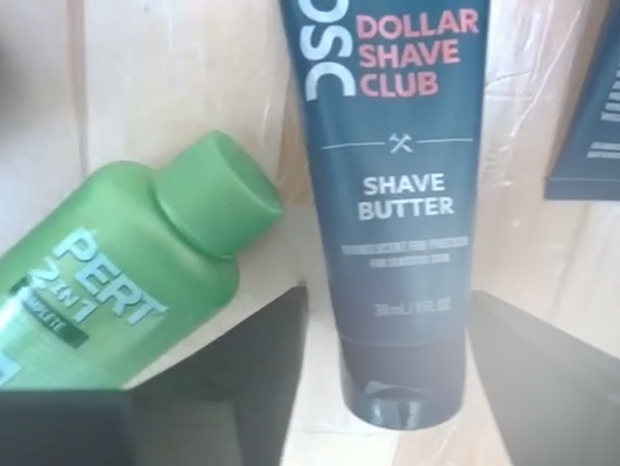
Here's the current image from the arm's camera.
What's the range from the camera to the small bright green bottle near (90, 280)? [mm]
79
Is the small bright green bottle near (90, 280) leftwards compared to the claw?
yes
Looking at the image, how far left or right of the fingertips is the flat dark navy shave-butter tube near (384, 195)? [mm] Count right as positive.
-4
